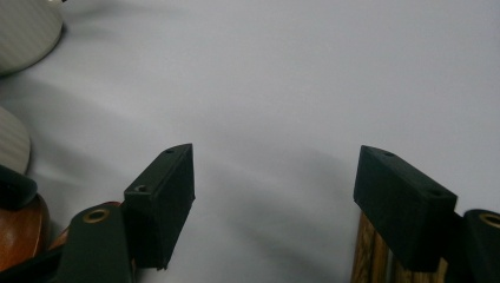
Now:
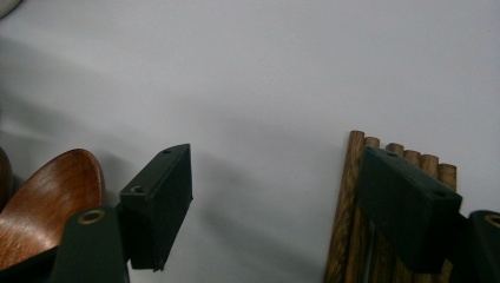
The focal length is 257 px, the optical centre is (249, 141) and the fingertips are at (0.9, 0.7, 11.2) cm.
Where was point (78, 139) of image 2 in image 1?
[108, 185]
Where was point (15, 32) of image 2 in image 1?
[50, 76]
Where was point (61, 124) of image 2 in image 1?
[93, 168]
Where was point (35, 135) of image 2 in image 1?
[68, 179]
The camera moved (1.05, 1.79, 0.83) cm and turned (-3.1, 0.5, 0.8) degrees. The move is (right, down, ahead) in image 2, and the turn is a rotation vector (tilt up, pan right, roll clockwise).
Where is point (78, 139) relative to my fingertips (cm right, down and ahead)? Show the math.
Same point in image 1: (108, 185)
Lens distortion: small
With the camera's turn undone = (108, 185) rotated by (3.1, -0.5, -0.8) degrees = (107, 173)
Shift in y = 173 − 139 = 34 px
Pixels from centre = 173 − 141 = 32 px
Depth = (focal length × move down − pixels from centre × move ahead) / shift = (257 × 1.79 − 32 × 0.83) / 34 = (460.03 − 26.56) / 34 = 433.47 / 34 = 12.7 cm
Right of the camera = (x − centre x) × depth / focal length = (78 − 249) × 12.7 / 257 = -8.5 cm
Down from the camera = (y − centre y) × depth / focal length = (139 − 141) × 12.7 / 257 = -0.1 cm
Offset = (right, down, depth) − fingertips = (-8.5, -0.1, 12.7) − (0.9, 0.7, 11.2) = (-9.4, -0.8, 1.5) cm
If I closed now, would that point be between the fingertips? no
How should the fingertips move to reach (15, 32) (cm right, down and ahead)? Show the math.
Same point in image 1: (50, 76)
Lens distortion: small
With the camera's turn undone = (50, 76) rotated by (3.1, -0.5, -0.8) degrees = (42, 63)
Shift in y = 63 − 32 = 31 px
Pixels from centre = 63 − 141 = -78 px
Depth = (focal length × move down − pixels from centre × move ahead) / shift = (257 × 1.79 − (-78) × 0.83) / 31 = (460.03 − (-64.74)) / 31 = 524.77 / 31 = 16.9 cm
Right of the camera = (x − centre x) × depth / focal length = (15 − 249) × 16.9 / 257 = -15.4 cm
Down from the camera = (y − centre y) × depth / focal length = (32 − 141) × 16.9 / 257 = -7.2 cm
Offset = (right, down, depth) − fingertips = (-15.4, -7.2, 16.9) − (0.9, 0.7, 11.2) = (-16.3, -7.9, 5.7) cm
If I closed now, would that point be between the fingertips? no
